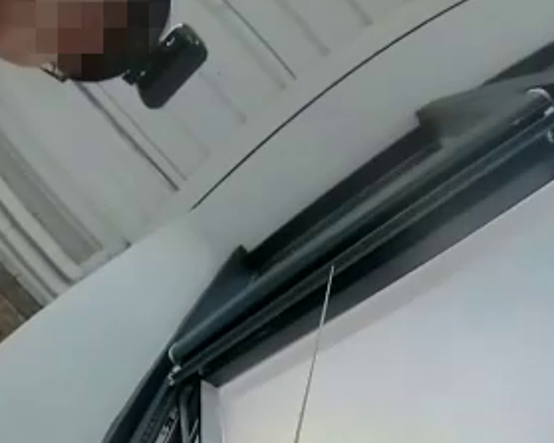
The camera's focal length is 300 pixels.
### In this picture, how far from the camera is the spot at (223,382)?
About 56.5 centimetres.

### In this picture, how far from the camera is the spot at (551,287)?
About 30.4 centimetres.

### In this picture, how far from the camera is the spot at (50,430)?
About 33.8 centimetres.

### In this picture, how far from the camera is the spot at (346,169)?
About 118.6 centimetres.

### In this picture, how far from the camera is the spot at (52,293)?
About 140.0 centimetres.

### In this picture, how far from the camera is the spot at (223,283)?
About 101.2 centimetres.

